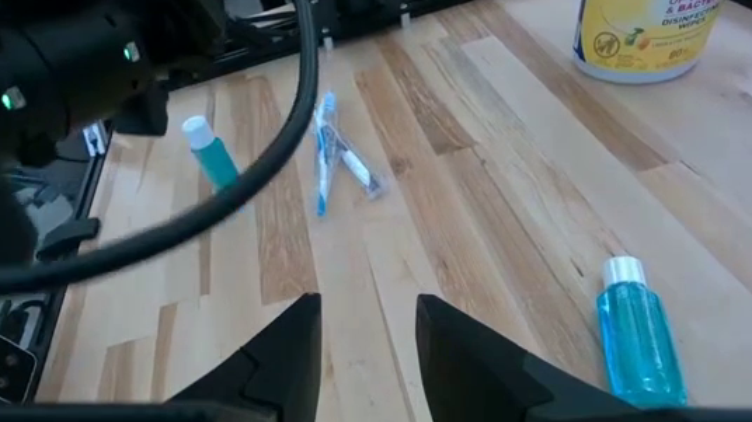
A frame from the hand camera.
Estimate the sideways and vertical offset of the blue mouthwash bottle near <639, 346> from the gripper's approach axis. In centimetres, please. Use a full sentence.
Aligning the claw with the blue mouthwash bottle near <639, 346> in the tool frame takes 16.4cm to the right and 9.1cm down.
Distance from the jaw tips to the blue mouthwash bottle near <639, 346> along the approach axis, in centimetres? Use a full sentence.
The forward distance from the fingertips along the tool axis to the blue mouthwash bottle near <639, 346> is 11.9cm.
